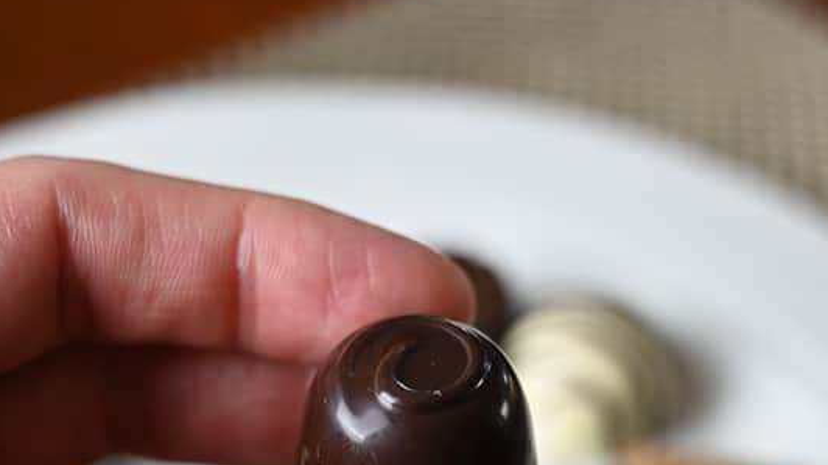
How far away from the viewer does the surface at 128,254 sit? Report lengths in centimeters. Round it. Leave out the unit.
26

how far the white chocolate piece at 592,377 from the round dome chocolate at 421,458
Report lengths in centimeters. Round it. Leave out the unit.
12

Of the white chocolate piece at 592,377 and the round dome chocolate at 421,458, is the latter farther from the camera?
Nope

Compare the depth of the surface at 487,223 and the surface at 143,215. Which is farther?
surface at 487,223

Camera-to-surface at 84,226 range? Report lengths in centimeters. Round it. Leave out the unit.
25

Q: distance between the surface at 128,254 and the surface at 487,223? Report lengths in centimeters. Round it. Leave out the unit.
11

